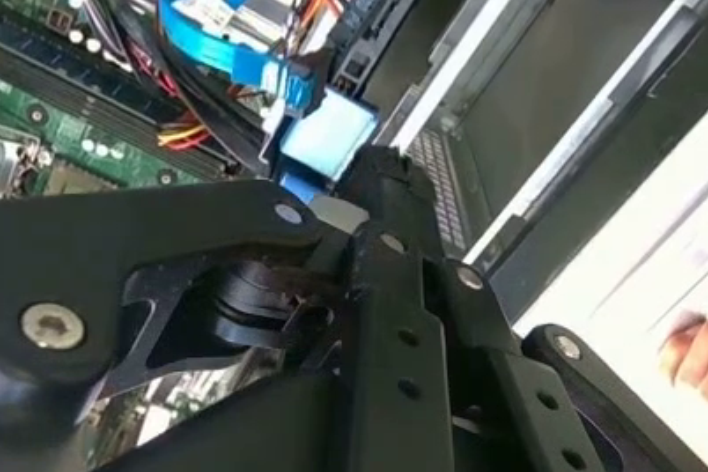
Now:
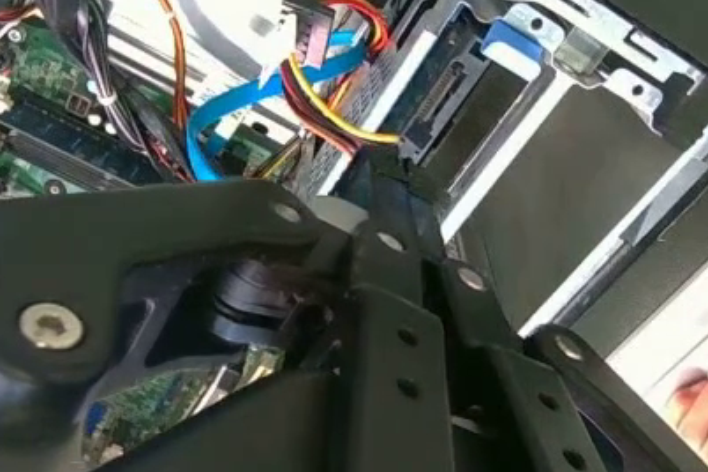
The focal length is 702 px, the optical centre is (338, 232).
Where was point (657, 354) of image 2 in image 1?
[655, 295]
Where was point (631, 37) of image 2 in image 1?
out of view
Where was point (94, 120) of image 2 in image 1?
[75, 37]
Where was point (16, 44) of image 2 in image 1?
out of view
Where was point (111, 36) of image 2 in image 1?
out of view
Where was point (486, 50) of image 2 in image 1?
out of view
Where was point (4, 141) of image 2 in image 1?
out of view
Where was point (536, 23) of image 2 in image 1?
out of view
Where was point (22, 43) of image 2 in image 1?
out of view
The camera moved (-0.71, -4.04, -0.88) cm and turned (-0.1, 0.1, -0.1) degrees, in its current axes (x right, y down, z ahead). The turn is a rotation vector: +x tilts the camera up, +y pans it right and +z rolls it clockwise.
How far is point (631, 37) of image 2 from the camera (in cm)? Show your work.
Same point in image 1: out of view, so can't triangulate
Depth ≈ 17.7 cm
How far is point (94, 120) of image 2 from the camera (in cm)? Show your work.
Same point in image 1: (75, 37)
Lens distortion: small
Corrected for the turn = (75, 37) rotated by (0.1, -0.1, 0.1) degrees = (74, 35)
Parallax in y = 35 − 120 = -85 px
Pixels from centre = 35 − 232 = -197 px
Depth = (focal length × move down − pixels from centre × move ahead) ÷ parallax = (702 × (-4.04) − (-197) × (-0.88)) ÷ (-85) = (-2836.08 − 173.36) ÷ (-85) = -3009.44 ÷ (-85) = 35.4 cm
